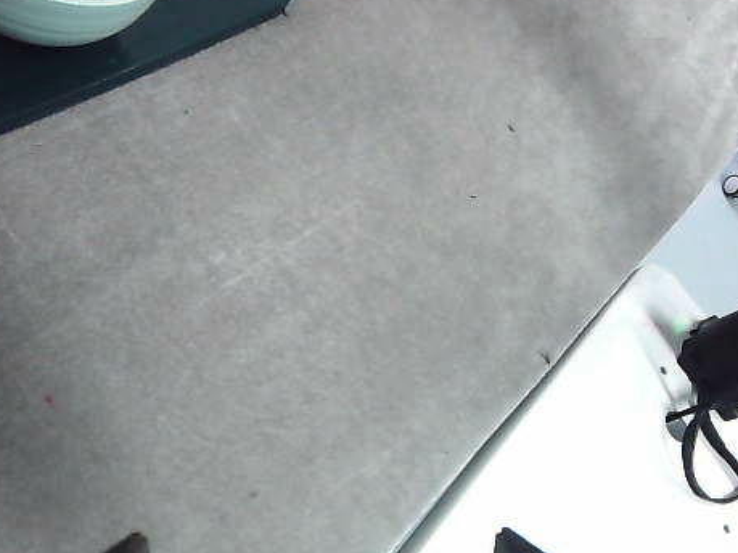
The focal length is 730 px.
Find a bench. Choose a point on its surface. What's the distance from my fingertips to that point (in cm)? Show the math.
Where the fingertips would meet: at (329, 551), depth ~ 12.3 cm
Bench: at (280, 343), depth ~ 34.5 cm
Forward = object depth - fingertip depth = 34.5 - 12.3 = 22.2 cm
Right of the fingertips ~ -2.2 cm
Down from the fingertips ~ -4.5 cm
Total distance = sqrt(forward**2 + right**2 + down**2) = sqrt(22.2**2 + (-2.2)**2 + (-4.5)**2) = 22.8 cm
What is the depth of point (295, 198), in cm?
37.6
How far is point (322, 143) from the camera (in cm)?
39.7
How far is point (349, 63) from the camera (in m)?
0.426
